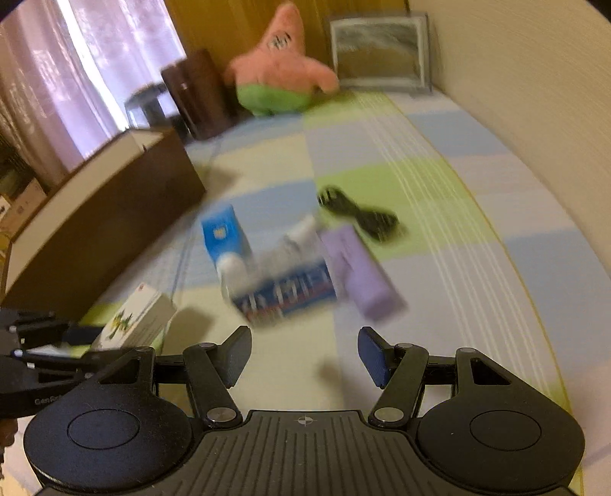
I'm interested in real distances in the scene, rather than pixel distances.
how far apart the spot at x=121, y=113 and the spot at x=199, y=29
approx 1.202 metres

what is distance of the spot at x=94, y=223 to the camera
Roughly 0.281 metres from the viewpoint.

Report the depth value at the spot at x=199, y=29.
Depth: 0.427 metres.

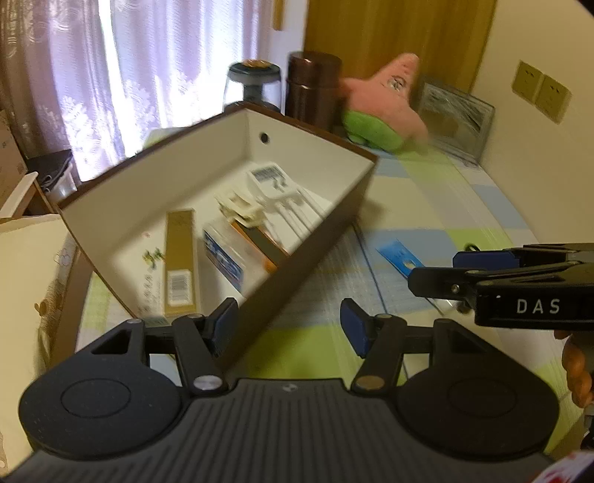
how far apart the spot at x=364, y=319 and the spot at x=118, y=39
approx 1.572 metres

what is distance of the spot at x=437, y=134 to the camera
Roughly 0.607 metres from the viewpoint.

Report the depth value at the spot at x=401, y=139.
Depth: 0.546 metres.

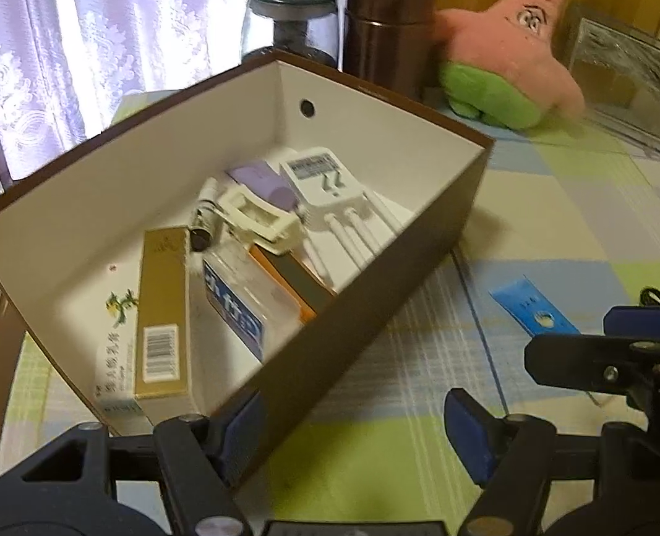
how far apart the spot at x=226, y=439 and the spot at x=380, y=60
approx 0.509 metres

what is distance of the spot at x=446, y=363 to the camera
Roughly 0.341 metres from the viewpoint.

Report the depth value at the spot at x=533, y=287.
Depth: 0.388 metres.

